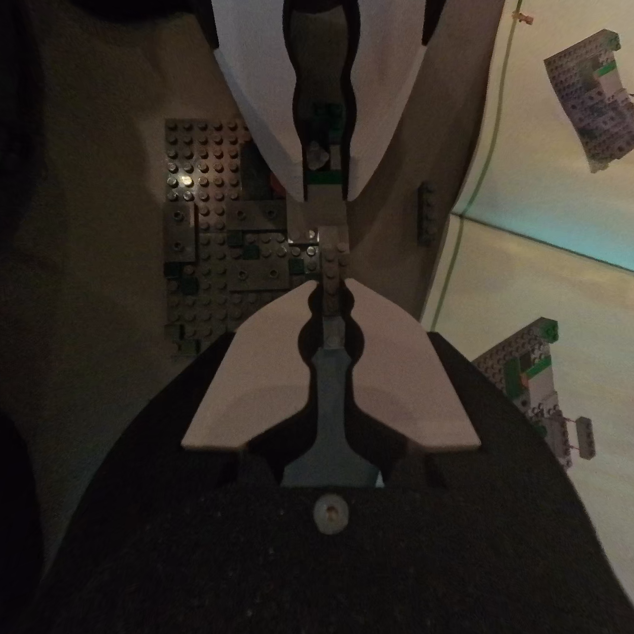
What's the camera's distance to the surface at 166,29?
168 mm.
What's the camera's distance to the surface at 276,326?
99 mm.
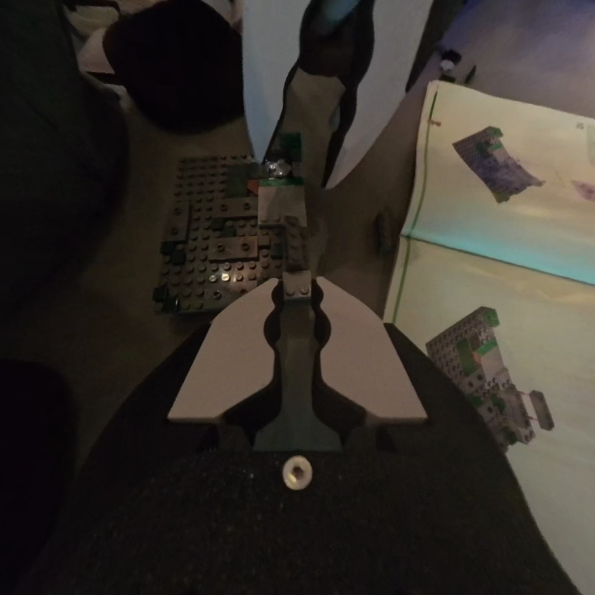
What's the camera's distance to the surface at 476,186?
196 mm.
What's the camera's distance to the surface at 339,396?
68 mm.
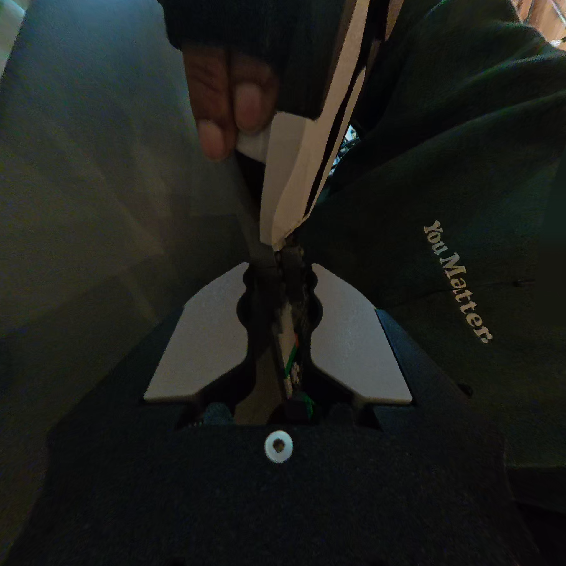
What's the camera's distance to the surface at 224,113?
92 mm.
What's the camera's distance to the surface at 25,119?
110 mm.
